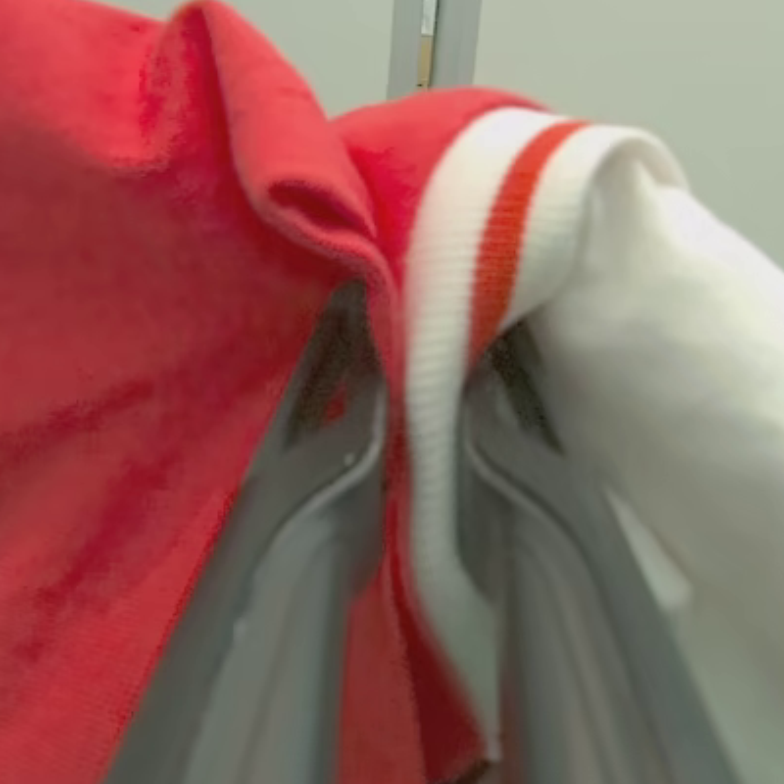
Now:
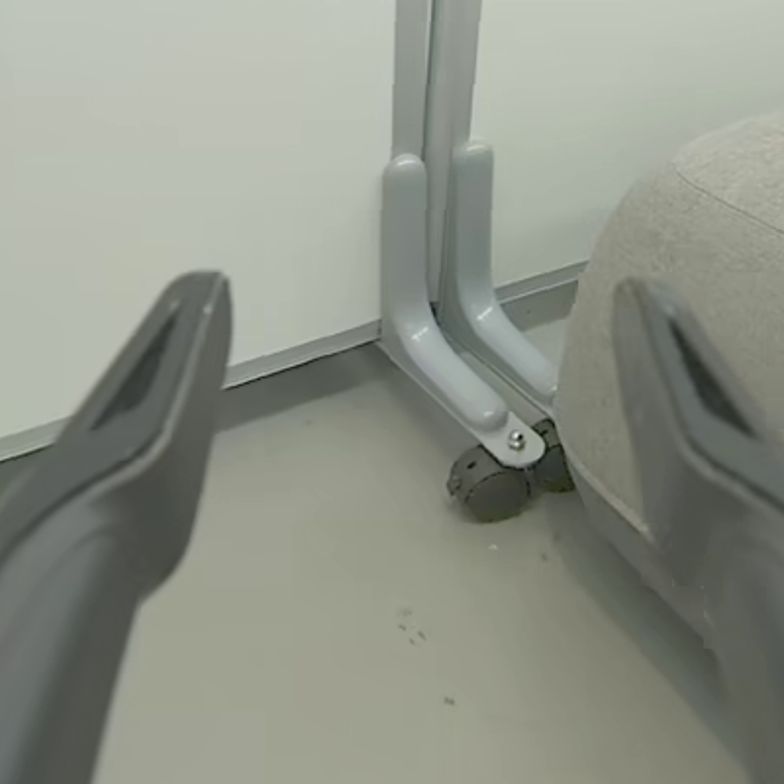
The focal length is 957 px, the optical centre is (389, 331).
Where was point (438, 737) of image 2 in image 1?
out of view
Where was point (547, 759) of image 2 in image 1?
out of view
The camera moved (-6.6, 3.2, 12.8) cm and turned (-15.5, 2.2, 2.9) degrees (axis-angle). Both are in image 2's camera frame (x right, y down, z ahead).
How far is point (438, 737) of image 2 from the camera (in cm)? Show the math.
Match in image 1: out of view, so can't triangulate
Depth by eye ≈ 63.5 cm
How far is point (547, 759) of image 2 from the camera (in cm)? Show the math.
Match in image 1: out of view, so can't triangulate
Depth by eye ≈ 62.4 cm
